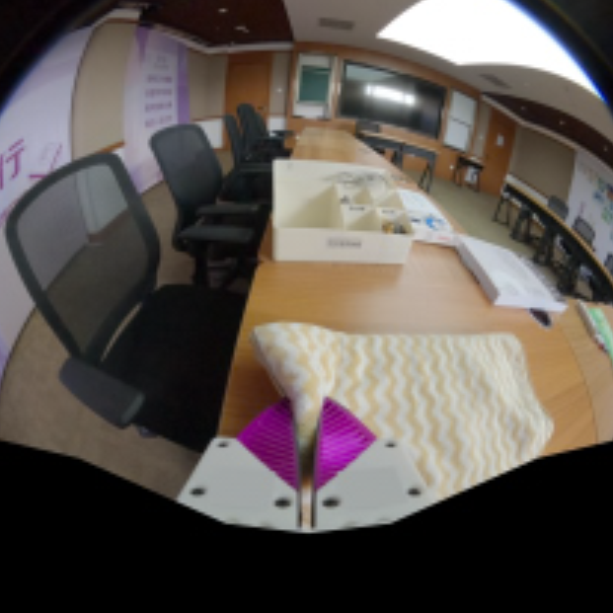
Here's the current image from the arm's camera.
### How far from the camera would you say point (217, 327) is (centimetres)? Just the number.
68.0

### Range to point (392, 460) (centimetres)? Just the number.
8.3

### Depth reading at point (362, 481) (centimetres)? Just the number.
7.3

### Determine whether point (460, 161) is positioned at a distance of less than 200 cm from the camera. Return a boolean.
false

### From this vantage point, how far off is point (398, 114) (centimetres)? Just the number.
383.4

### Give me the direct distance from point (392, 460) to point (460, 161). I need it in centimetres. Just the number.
632.4

